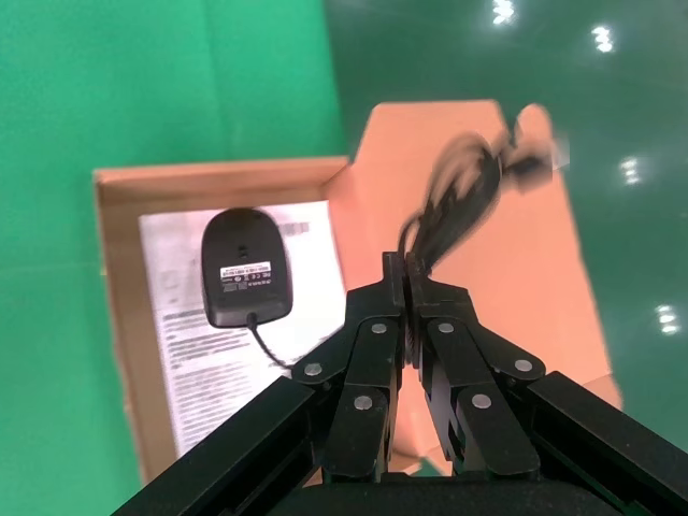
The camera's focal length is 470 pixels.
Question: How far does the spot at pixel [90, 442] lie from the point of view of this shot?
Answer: 29.9 centimetres

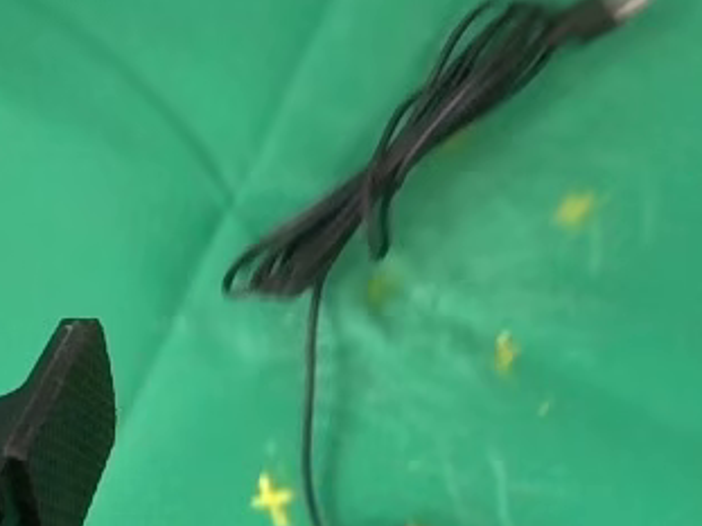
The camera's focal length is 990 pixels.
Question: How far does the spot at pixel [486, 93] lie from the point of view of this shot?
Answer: 31.6 centimetres

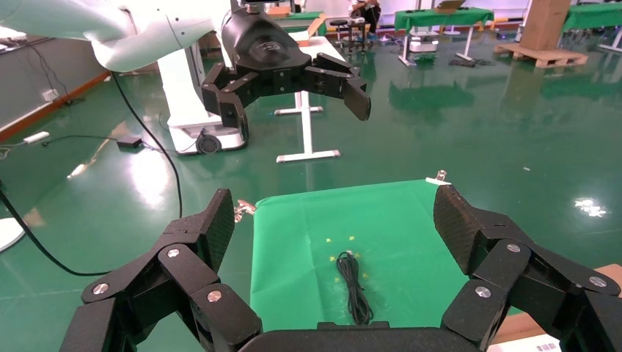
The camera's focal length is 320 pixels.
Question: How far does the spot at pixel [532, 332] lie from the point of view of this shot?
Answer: 57.1 centimetres

